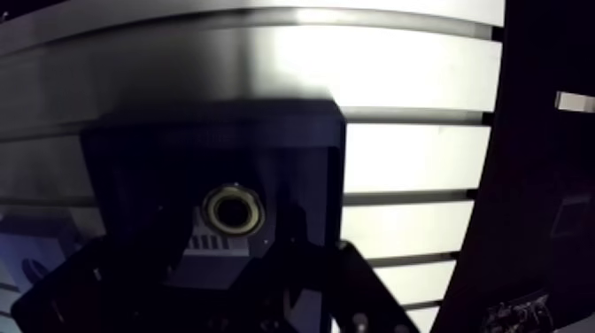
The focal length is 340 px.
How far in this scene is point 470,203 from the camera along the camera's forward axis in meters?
0.197

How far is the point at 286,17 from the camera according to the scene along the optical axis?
0.504ft

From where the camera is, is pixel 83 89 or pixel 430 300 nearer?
pixel 83 89

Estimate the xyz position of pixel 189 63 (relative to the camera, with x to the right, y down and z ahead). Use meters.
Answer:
(-0.052, -0.055, 0.156)

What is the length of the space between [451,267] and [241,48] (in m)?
0.201

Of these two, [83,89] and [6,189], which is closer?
[83,89]

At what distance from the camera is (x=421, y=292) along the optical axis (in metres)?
0.231

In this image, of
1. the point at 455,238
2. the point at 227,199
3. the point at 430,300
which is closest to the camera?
the point at 227,199

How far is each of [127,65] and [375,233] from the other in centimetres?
17.2

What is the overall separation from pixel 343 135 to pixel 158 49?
0.327 ft

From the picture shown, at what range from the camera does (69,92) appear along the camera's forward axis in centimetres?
15.7

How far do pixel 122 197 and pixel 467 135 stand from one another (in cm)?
20.1

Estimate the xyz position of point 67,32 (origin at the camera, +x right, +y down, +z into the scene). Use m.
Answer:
(-0.123, -0.078, 0.142)

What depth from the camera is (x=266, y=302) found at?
0.090 metres

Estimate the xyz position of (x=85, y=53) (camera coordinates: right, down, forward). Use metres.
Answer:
(-0.112, -0.066, 0.149)

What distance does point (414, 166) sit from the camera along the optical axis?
184 millimetres

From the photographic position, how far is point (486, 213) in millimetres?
232

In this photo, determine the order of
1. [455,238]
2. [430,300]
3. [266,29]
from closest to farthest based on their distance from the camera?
[266,29]
[455,238]
[430,300]

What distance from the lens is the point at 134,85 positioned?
0.521 feet

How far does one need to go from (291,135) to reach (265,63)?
0.042 m

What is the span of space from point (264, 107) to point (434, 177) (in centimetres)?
10.7

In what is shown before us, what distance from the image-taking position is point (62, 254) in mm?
179

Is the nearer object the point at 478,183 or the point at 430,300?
the point at 478,183
